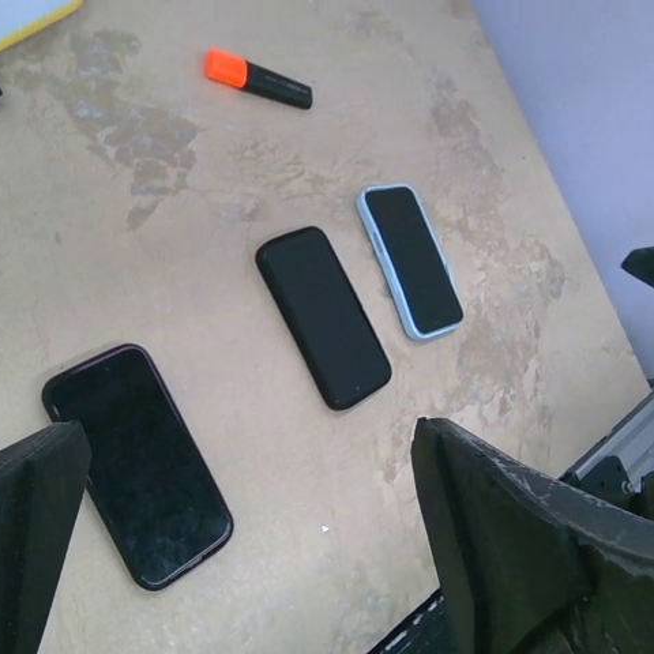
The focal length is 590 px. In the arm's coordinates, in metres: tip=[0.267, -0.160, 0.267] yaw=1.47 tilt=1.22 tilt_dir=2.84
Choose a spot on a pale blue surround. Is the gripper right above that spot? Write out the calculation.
Pale blue surround: pixel (409, 259)
Spot straight below the gripper: (62, 494)
Offset right in the picture ≈ 0.283 m
Offset up in the picture ≈ 0.226 m
Picture right, in the arm's axes = (cos(yaw), sin(yaw)) = (cos(1.47), sin(1.47)) = (0.101, 0.995)
Picture up, in the arm's axes = (-sin(yaw), cos(yaw)) = (-0.995, 0.101)
Move = offset right · picture right + offset up · picture up = 0.283 · (0.101, 0.995) + 0.226 · (-0.995, 0.101) = (-0.196, 0.304) m
New position = tip + move = (0.267, -0.160) + (-0.196, 0.304) = (0.071, 0.144) m
Length of the move = √((-0.196)² + 0.304²) = 0.362 m
Lined up (within 0.02 m)? 0.362 ≥ 0.02, so no
